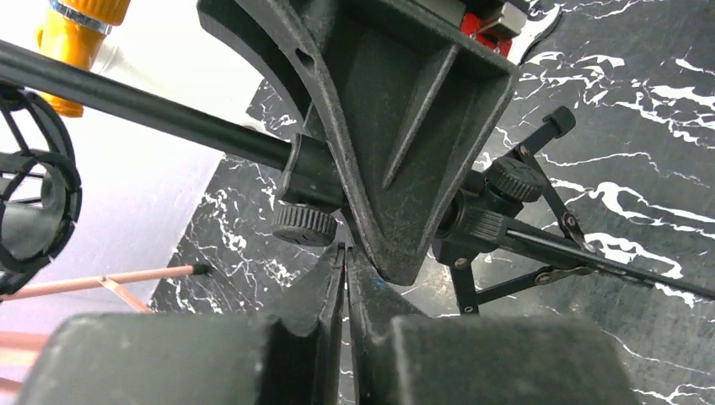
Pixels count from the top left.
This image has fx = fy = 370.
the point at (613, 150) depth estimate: 11.0 in
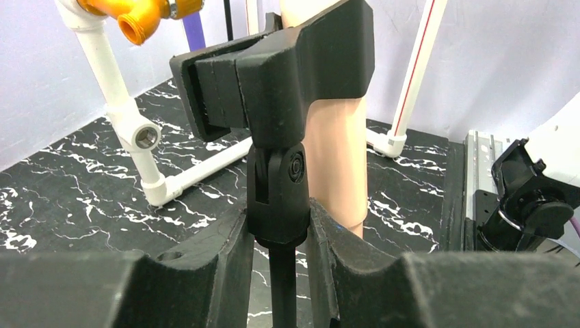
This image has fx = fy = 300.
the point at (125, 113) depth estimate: 13.3 in
